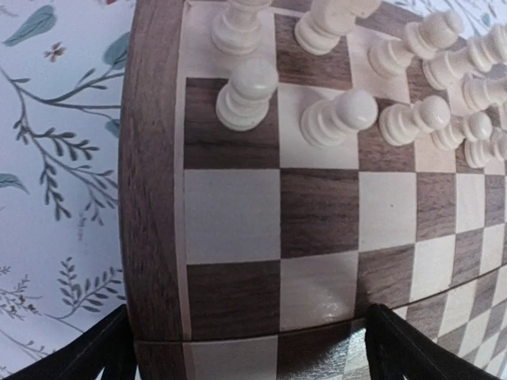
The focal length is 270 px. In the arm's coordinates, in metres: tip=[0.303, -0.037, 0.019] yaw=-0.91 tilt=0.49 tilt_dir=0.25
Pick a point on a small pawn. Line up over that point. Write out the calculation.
Small pawn: at (243, 98)
Going straight down, the gripper lands at: (252, 323)
Offset right in the picture ≈ -0.007 m
Offset up in the picture ≈ 0.076 m
Picture right, in the arm's axes = (cos(yaw), sin(yaw)) = (cos(-0.91), sin(-0.91)) = (0.614, -0.790)
Picture up, in the arm's axes = (-sin(yaw), cos(yaw)) = (0.790, 0.614)
Move = offset right × picture right + offset up × picture up = -0.007 × (0.614, -0.790) + 0.076 × (0.790, 0.614) = (0.056, 0.052) m
Target = tip + move = (0.303, -0.037) + (0.056, 0.052) = (0.359, 0.015) m
Length of the move = √(0.056² + 0.052²) = 0.076 m
Lined up already (within 0.02 m)? 0.076 ≥ 0.02, so no
